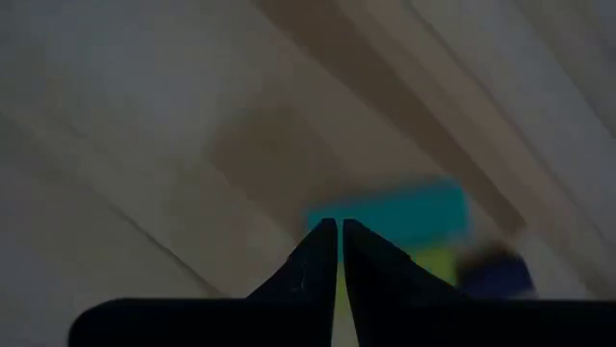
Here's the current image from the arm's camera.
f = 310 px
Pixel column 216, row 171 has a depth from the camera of 15 cm.
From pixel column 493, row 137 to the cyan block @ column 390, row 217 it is 7 cm.
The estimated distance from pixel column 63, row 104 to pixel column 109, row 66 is 3 cm.
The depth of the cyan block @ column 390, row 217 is 15 cm.
